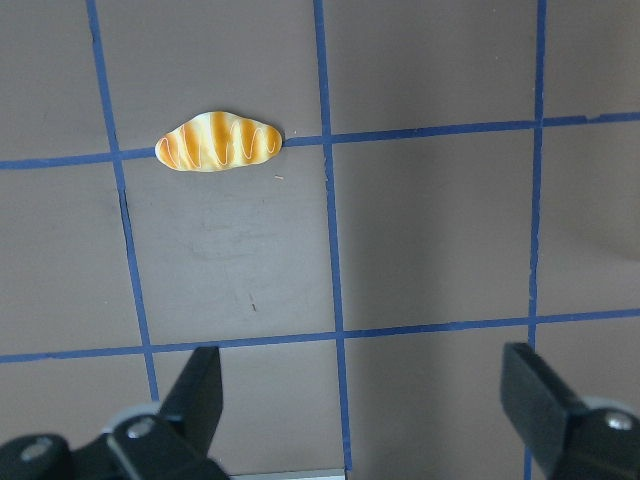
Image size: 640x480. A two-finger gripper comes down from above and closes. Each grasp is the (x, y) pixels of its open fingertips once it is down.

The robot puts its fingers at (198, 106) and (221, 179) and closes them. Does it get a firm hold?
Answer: Yes

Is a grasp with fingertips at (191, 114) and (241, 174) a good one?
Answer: Yes

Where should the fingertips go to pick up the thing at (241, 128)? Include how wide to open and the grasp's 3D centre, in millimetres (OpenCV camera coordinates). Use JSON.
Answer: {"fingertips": [[212, 103], [228, 177]], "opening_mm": 81, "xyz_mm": [-118, -107, 513]}

